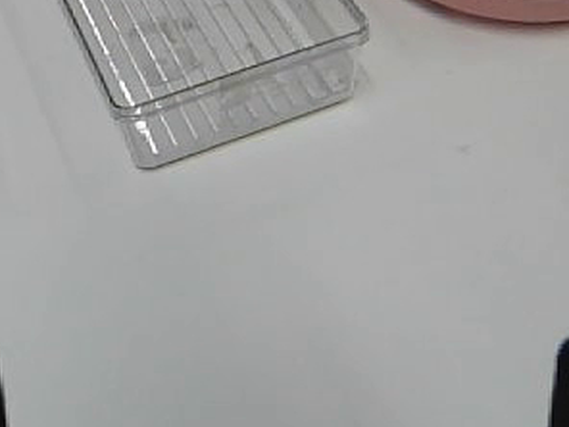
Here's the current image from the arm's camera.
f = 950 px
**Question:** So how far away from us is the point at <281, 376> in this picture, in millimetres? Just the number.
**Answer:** 402

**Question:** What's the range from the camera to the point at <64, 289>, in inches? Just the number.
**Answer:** 16.9

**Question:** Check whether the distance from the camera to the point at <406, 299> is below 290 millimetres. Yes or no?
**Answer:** no

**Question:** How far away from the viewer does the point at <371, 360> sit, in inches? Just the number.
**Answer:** 15.9

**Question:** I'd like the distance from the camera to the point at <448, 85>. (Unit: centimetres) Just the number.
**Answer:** 50.3

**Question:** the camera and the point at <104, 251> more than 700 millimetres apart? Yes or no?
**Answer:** no

